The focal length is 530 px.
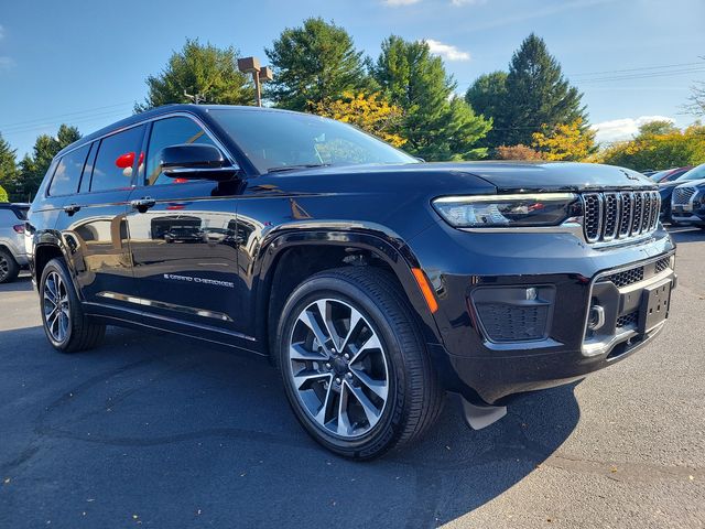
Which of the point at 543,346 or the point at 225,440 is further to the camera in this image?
the point at 225,440

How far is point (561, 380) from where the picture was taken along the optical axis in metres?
2.14

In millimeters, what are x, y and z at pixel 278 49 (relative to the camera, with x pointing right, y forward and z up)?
(-5342, 38375, 15473)

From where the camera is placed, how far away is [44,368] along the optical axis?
4328mm

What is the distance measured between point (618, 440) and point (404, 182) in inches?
64.5

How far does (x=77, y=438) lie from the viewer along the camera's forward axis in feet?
9.69

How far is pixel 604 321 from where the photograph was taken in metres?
2.15

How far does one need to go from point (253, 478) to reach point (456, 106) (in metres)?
42.4

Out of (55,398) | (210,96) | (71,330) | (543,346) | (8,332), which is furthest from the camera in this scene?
(210,96)

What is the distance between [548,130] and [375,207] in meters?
56.6

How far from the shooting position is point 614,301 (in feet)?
7.11

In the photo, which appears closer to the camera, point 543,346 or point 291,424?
point 543,346

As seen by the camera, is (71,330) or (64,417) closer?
(64,417)

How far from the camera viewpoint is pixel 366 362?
2.50m

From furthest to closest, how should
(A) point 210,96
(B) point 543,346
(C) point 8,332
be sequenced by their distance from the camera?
1. (A) point 210,96
2. (C) point 8,332
3. (B) point 543,346

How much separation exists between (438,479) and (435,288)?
2.89 feet

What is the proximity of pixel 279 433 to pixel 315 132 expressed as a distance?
1.93 meters

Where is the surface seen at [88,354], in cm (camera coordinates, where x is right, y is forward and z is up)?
(-232, 469, -79)

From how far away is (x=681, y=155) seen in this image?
32.9m

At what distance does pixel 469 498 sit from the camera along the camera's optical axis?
7.13 feet

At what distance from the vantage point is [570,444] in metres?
2.57

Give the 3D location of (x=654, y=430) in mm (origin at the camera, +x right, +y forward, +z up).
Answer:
(1510, 2668, -828)

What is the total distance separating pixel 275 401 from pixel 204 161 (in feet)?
4.97
